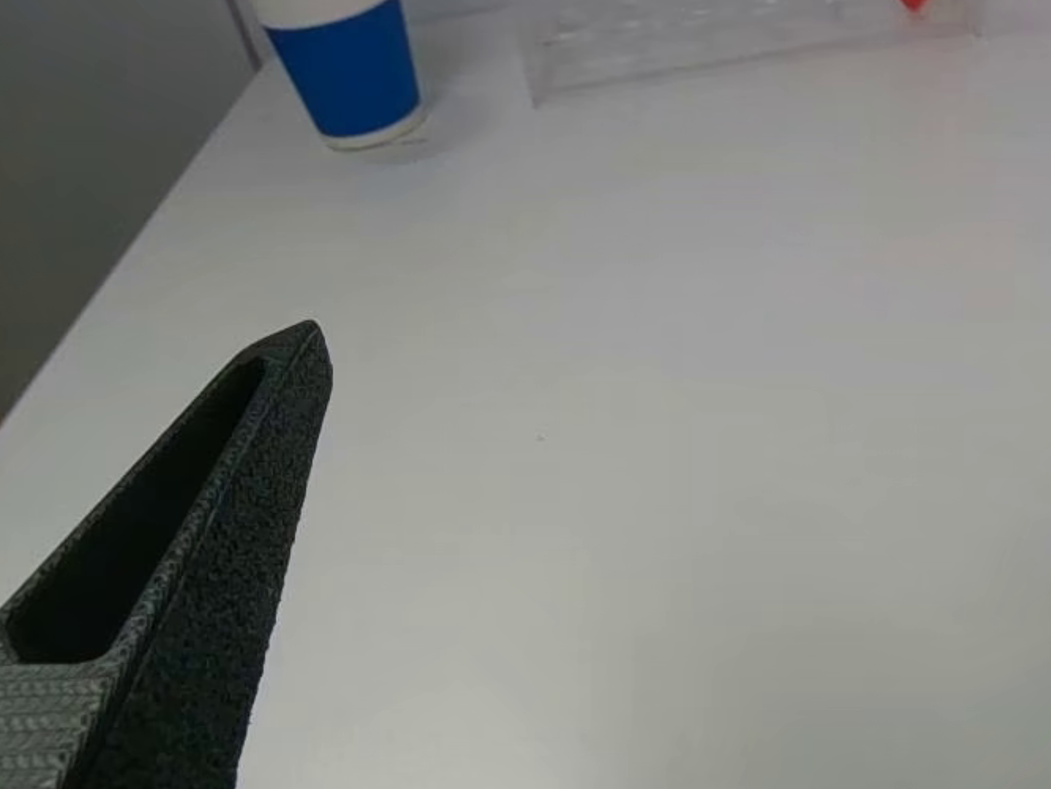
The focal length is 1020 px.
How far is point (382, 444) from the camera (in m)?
0.35
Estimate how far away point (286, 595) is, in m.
0.30
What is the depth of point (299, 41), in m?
0.51
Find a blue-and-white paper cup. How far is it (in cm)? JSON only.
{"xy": [327, 13], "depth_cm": 49.8}
